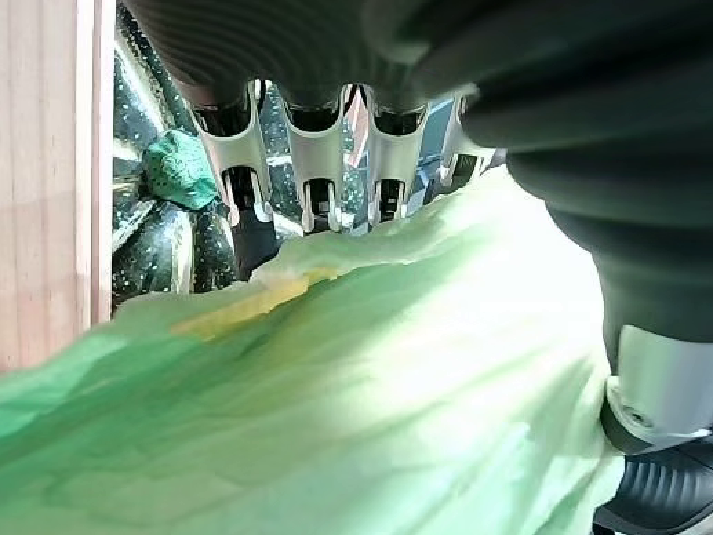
Prompt: Which has the lower depth value, the surface at column 629, row 184 or the surface at column 88, row 167?
Response: The surface at column 629, row 184.

Prompt: dist the surface at column 629, row 184 to the surface at column 50, row 313, in inches?
Response: Around 11.1 inches.

Prompt: what is distance of the surface at column 476, row 97 to the camera
Use inches.
Response: Around 2.7 inches.

Prompt: Can you tell me whether the surface at column 113, row 531 or the surface at column 528, row 371 is closer to the camera?
Response: The surface at column 113, row 531.

Prompt: Please tell me whether the surface at column 635, row 189 or the surface at column 50, row 313 is farther from the camera.
Response: The surface at column 50, row 313.

